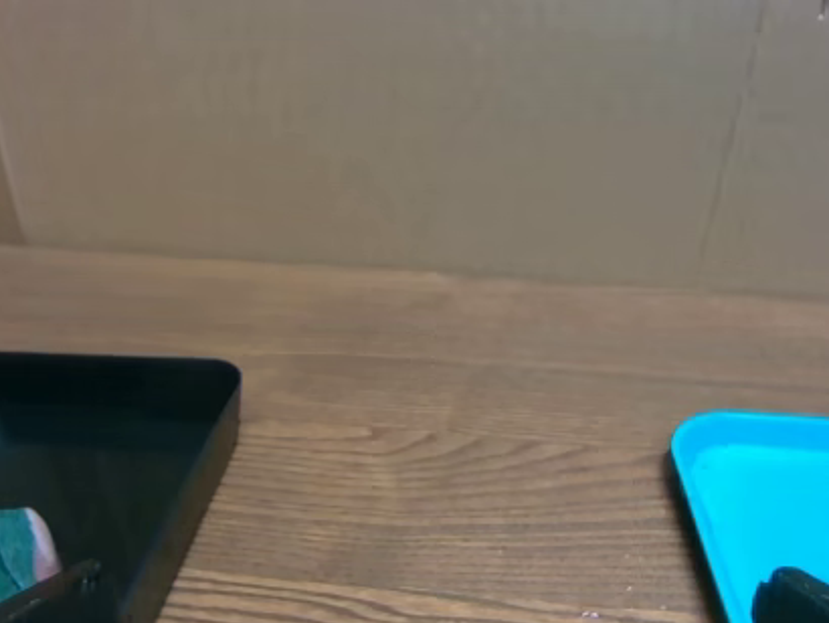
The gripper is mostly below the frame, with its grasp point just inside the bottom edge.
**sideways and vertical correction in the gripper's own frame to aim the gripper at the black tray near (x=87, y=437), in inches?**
8.1 in left; 5.3 in down

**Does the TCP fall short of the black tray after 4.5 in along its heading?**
yes

